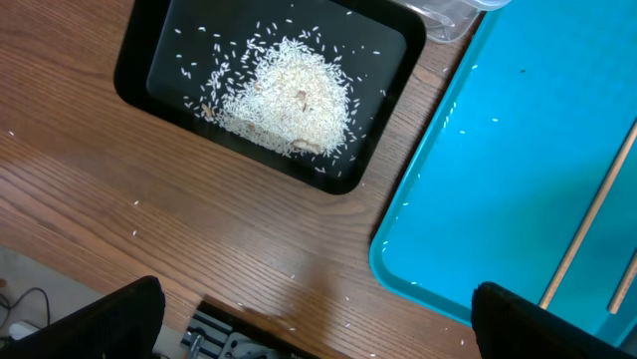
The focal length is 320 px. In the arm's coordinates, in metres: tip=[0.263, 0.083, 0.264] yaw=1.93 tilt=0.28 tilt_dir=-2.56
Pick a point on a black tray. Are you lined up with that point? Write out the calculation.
Black tray: pixel (381, 26)
Where the gripper would land: (334, 168)
Gap right in the image ≈ 0.044 m
Gap up in the image ≈ 0.147 m
Image right, in the arm's axes = (cos(yaw), sin(yaw)) = (cos(1.93), sin(1.93)) = (-0.352, 0.936)
Image up, in the arm's axes = (-sin(yaw), cos(yaw)) = (-0.936, -0.352)
Move = gap right · image right + gap up · image up = 0.044 · (-0.352, 0.936) + 0.147 · (-0.936, -0.352) = (-0.153, -0.011) m
New position = tip + move = (0.263, 0.083) + (-0.153, -0.011) = (0.110, 0.072) m
Distance to move = √((-0.153)² + (-0.011)²) = 0.153 m
Lined up (within 0.02 m)? 0.153 ≥ 0.02, so no
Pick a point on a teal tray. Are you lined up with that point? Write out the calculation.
Teal tray: pixel (533, 118)
Where the gripper would land: (334, 168)
Gap right in the image ≈ 0.206 m
Gap up in the image ≈ 0.058 m
Image right, in the arm's axes = (cos(yaw), sin(yaw)) = (cos(1.93), sin(1.93)) = (-0.352, 0.936)
Image up, in the arm's axes = (-sin(yaw), cos(yaw)) = (-0.936, -0.352)
Move = gap right · image right + gap up · image up = 0.206 · (-0.352, 0.936) + 0.058 · (-0.936, -0.352) = (-0.127, 0.172) m
New position = tip + move = (0.263, 0.083) + (-0.127, 0.172) = (0.136, 0.255) m
Distance to move = √((-0.127)² + 0.172²) = 0.214 m
Lined up (within 0.02 m)? 0.214 ≥ 0.02, so no
